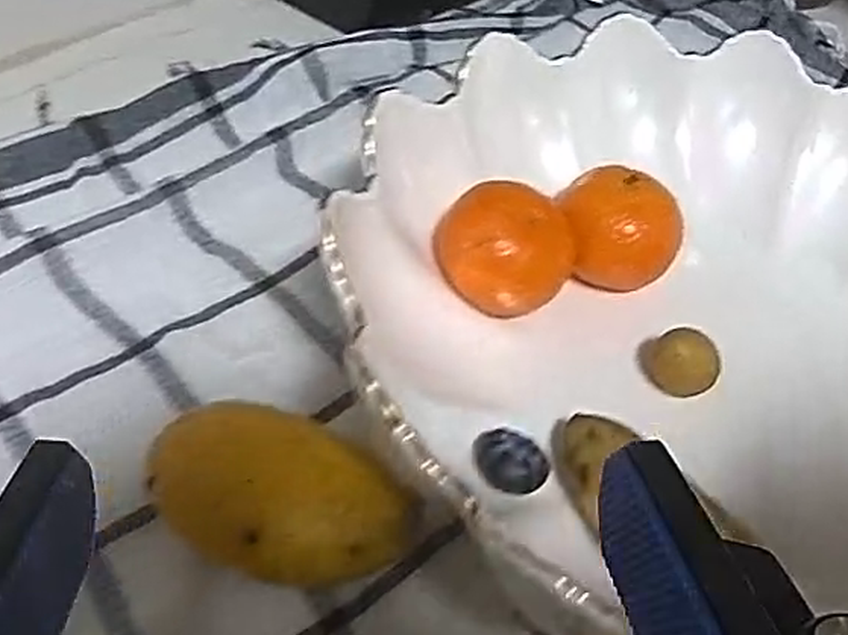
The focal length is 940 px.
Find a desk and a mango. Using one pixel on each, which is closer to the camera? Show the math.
Desk: at (114, 82), depth ≈ 44.6 cm
Mango: at (278, 488), depth ≈ 23.7 cm
Depths: 23.7 < 44.6
Answer: mango
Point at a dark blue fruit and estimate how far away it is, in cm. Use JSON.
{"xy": [508, 459], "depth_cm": 25.8}
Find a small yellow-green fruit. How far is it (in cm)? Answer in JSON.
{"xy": [680, 361], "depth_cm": 28.5}
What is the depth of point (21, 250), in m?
0.35
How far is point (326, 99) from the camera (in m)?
0.42
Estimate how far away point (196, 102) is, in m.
0.42
